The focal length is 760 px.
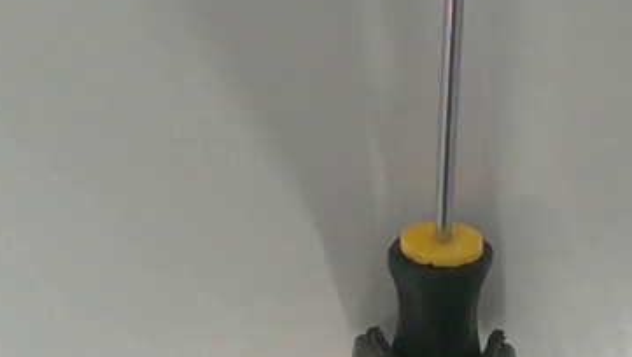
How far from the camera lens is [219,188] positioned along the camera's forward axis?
14.5 cm

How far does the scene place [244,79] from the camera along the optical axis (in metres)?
0.136

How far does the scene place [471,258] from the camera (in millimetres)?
127

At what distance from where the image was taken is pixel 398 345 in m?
0.136

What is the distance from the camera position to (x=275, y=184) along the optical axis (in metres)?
0.144

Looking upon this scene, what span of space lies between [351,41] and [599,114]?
46mm

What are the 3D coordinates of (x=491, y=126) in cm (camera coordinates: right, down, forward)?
(3.2, -0.9, 13.5)

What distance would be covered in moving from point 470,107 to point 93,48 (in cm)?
6.4

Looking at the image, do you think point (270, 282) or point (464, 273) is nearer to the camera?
point (464, 273)

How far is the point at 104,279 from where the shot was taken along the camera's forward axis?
156 millimetres

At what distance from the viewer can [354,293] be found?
15.3 centimetres

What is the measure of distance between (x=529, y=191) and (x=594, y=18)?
1.32 inches

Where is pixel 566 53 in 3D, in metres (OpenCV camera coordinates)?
(0.043, -0.022, 0.128)

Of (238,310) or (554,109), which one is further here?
(238,310)

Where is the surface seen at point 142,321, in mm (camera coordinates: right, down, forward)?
(-35, 29, 160)

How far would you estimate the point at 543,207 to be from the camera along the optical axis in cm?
14.1

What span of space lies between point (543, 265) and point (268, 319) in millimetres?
57

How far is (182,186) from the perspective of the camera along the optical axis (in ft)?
0.478

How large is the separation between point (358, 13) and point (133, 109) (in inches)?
1.67

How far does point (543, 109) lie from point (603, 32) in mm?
17
